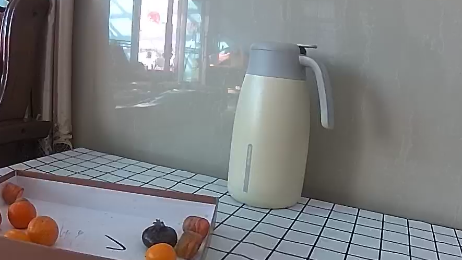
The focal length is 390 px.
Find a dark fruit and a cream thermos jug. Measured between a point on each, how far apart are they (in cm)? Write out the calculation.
Dark fruit: at (158, 234), depth ≈ 47.0 cm
Cream thermos jug: at (268, 133), depth ≈ 61.0 cm
Gap across the image ≈ 21.8 cm
Depth gap = 61.0 - 47.0 = 14.0 cm
Total distance = √(gap across the image² + depth gap²) = √(21.8² + 14.0²) = 25.9 cm
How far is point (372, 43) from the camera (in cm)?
61.5
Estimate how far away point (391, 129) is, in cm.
63.2
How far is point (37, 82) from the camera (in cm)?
94.3
